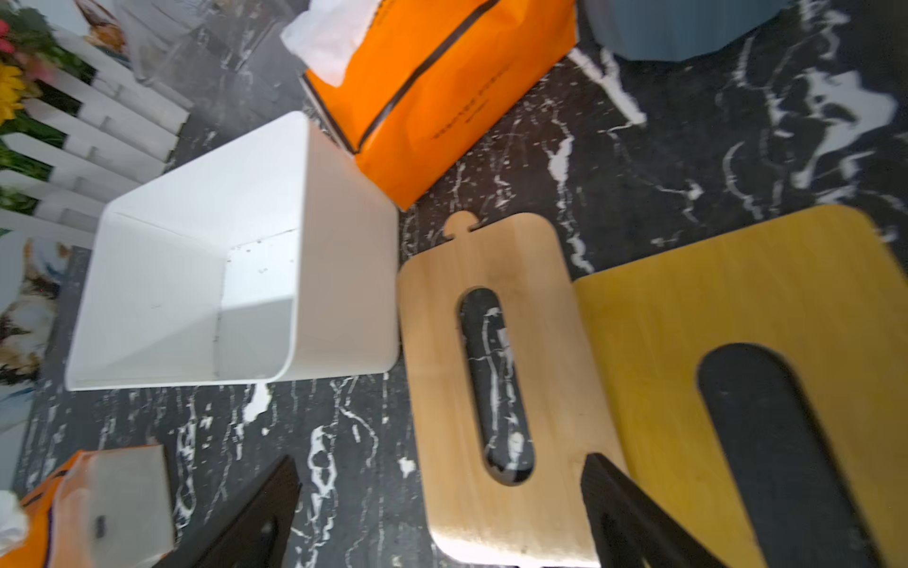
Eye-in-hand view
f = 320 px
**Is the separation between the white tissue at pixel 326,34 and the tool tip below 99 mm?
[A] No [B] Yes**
A

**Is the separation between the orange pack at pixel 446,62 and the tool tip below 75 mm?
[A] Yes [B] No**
B

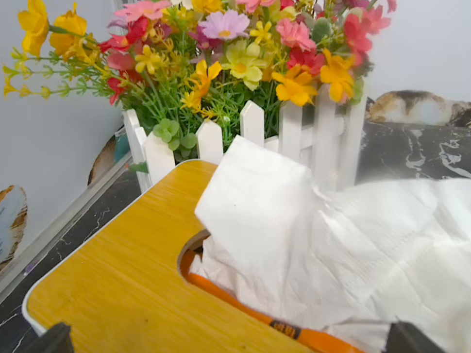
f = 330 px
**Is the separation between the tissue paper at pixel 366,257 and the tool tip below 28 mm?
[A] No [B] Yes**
A

